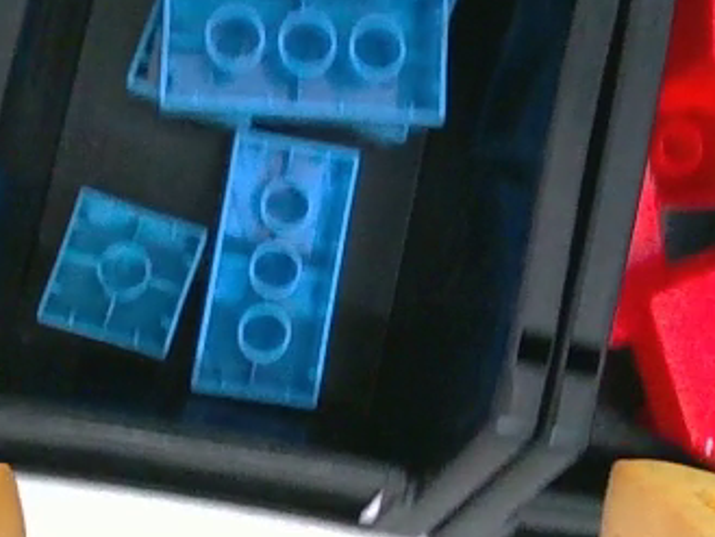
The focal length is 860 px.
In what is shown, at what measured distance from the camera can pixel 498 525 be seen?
205 mm

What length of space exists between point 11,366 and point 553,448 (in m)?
0.122

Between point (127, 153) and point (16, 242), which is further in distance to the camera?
point (127, 153)

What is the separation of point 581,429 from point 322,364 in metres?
0.085

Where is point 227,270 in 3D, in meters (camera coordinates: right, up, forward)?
(-0.033, 0.000, 0.213)

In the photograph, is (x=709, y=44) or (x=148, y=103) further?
(x=148, y=103)

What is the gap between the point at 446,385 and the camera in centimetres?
19.6

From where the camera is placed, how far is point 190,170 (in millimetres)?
227

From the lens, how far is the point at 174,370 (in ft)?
0.707

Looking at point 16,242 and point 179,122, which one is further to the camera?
point 179,122

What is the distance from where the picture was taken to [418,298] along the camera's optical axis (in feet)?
0.736

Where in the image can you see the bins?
(633, 38)

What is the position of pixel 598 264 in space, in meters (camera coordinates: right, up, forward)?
(0.047, 0.001, 0.172)

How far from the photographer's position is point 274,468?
0.649ft

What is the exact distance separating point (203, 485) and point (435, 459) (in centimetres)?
5.5

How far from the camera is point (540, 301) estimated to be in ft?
0.559

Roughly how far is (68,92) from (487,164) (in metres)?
0.108

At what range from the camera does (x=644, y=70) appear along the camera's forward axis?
0.563 ft
